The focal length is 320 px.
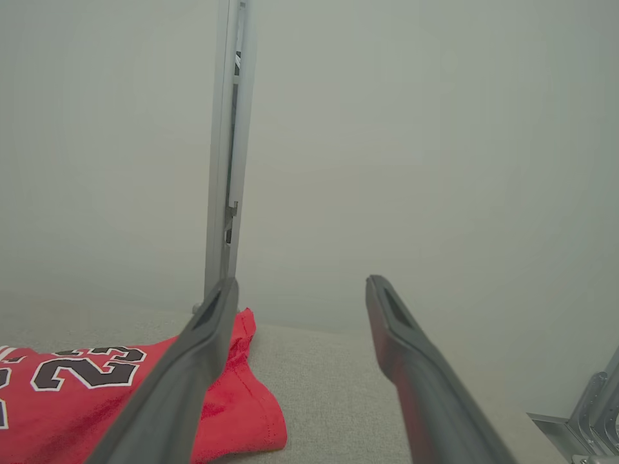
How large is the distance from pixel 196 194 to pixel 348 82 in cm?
39.7

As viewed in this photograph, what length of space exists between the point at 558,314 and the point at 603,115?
1.454ft

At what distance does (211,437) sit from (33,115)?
770 millimetres

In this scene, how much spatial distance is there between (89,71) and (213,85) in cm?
25.5

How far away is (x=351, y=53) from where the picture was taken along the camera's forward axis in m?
0.628

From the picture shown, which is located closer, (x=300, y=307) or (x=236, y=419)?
(x=236, y=419)

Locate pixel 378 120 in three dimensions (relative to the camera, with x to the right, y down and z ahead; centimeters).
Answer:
(14.0, -22.8, 65.9)

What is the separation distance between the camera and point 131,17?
0.598 metres

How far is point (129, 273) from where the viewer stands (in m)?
0.746

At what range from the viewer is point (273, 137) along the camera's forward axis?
2.210 feet

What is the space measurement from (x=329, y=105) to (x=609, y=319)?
0.814 m

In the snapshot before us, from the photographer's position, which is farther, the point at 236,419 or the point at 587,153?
the point at 587,153

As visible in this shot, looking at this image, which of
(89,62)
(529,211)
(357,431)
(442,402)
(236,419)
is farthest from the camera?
(529,211)

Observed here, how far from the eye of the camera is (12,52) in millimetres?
608

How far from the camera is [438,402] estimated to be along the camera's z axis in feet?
0.206

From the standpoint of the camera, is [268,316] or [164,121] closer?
[164,121]

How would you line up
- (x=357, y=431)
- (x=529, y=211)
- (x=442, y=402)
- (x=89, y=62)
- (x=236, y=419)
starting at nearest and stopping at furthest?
1. (x=442, y=402)
2. (x=236, y=419)
3. (x=357, y=431)
4. (x=89, y=62)
5. (x=529, y=211)

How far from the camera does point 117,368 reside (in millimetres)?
262

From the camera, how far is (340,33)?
0.618m

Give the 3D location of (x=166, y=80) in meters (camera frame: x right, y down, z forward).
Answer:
(-0.291, -0.306, 0.632)

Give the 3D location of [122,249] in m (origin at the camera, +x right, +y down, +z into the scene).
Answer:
(-0.439, 0.042, 0.730)

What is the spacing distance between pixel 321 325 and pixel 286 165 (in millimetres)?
392

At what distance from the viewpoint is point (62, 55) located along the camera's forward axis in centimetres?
61.3
